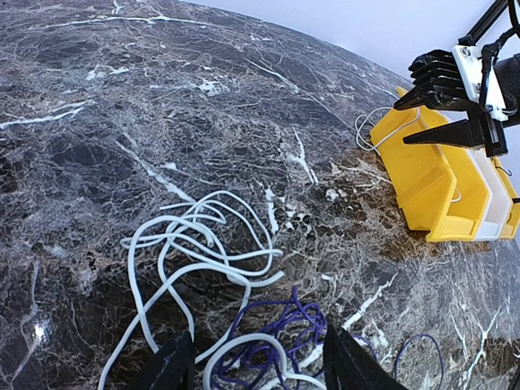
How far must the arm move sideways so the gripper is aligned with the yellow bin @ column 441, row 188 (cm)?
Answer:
Right: 18.2 cm
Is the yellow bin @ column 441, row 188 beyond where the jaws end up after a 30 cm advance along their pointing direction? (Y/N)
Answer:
N
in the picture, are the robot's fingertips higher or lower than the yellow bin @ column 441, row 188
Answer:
Lower
